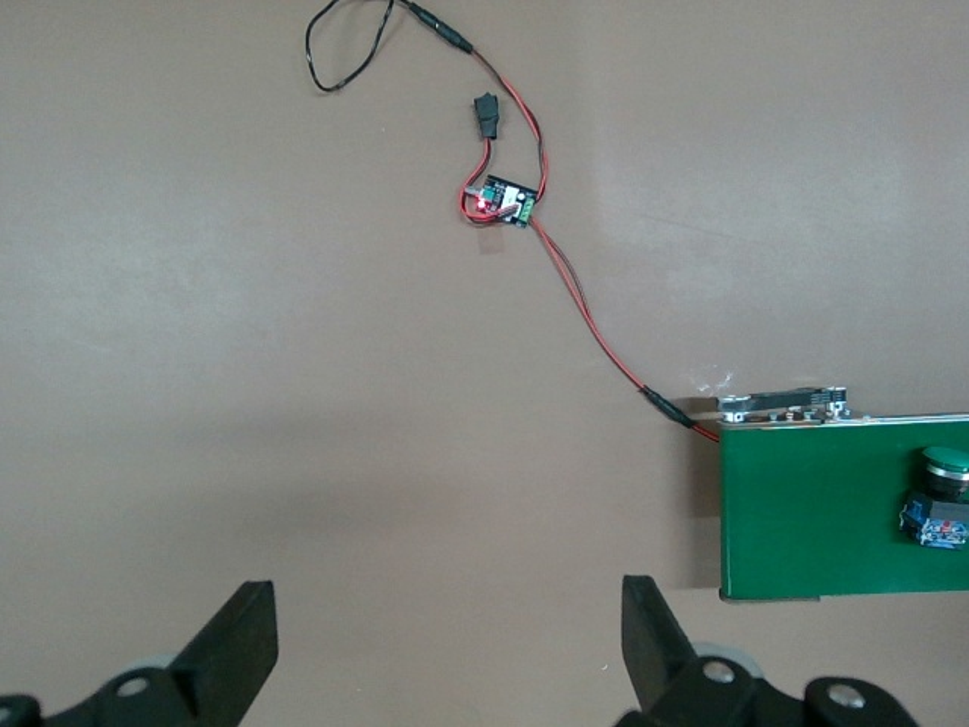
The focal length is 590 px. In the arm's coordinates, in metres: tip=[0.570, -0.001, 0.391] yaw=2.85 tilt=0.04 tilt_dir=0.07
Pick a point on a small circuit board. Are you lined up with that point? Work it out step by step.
Small circuit board: at (500, 196)
Going straight down, the gripper lands at: (495, 392)
Gap right in the picture ≈ 0.008 m
Gap up in the picture ≈ 0.182 m
Picture right, in the arm's axes = (cos(yaw), sin(yaw)) = (cos(2.85), sin(2.85)) = (-0.958, 0.287)
Picture up, in the arm's axes = (-sin(yaw), cos(yaw)) = (-0.287, -0.958)
Move = gap right × picture right + gap up × picture up = 0.008 × (-0.958, 0.287) + 0.182 × (-0.287, -0.958) = (-0.060, -0.172) m
New position = tip + move = (0.570, -0.001) + (-0.060, -0.172) = (0.510, -0.173) m
Length of the move = √((-0.060)² + (-0.172)²) = 0.182 m
Lined up (within 0.02 m)? 0.182 ≥ 0.02, so no
